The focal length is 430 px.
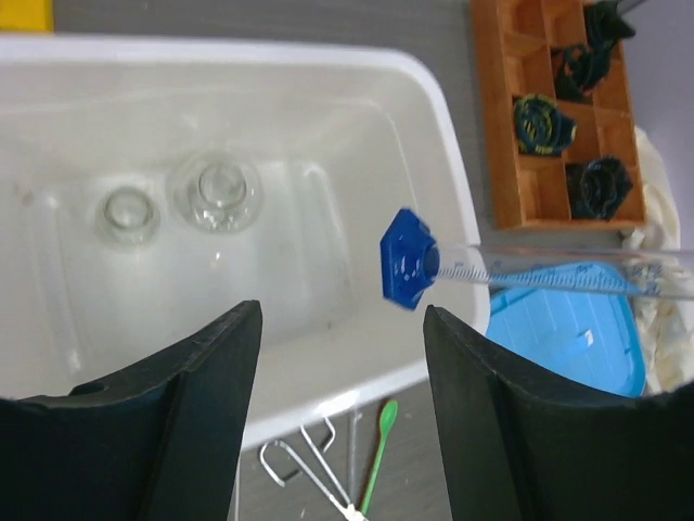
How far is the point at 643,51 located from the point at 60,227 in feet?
2.814

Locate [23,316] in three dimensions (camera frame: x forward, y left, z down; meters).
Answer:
(0.337, 0.260, 0.043)

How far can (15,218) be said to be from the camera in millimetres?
334

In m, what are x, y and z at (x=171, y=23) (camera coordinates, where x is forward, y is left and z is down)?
(0.417, 0.174, -0.237)

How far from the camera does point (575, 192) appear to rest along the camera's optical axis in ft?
1.832

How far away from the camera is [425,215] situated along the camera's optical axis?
0.351m

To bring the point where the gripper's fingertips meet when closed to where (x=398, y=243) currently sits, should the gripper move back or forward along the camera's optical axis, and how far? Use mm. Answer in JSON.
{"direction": "forward", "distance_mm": 69}

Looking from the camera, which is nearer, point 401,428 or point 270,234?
point 270,234

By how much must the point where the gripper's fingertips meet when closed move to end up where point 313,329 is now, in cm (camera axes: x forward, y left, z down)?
(29.6, 3.2, 5.3)

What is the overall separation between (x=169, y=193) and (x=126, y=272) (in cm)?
8.3

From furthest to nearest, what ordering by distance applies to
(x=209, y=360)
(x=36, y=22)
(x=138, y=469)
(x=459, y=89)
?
(x=459, y=89)
(x=36, y=22)
(x=209, y=360)
(x=138, y=469)

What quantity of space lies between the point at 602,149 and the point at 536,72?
18.4cm

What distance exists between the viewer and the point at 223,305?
0.409 m

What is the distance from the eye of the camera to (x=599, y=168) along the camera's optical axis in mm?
577

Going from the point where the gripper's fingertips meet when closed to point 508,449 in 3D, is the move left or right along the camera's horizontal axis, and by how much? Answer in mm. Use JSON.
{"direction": "right", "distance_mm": 30}

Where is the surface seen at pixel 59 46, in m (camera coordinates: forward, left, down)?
(0.216, 0.148, -0.111)

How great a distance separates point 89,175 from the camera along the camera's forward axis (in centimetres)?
36.3

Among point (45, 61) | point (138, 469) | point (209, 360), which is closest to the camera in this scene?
point (138, 469)

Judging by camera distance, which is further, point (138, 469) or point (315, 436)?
point (315, 436)

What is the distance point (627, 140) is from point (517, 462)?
0.746 metres

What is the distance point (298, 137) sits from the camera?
1.306 ft

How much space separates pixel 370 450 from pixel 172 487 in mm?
419

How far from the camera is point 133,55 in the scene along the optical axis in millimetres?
231

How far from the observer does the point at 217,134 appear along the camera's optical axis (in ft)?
1.148

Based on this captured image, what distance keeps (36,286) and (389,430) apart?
367 mm

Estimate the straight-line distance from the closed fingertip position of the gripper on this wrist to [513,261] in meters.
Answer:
0.094

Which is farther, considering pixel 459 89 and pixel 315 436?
pixel 459 89
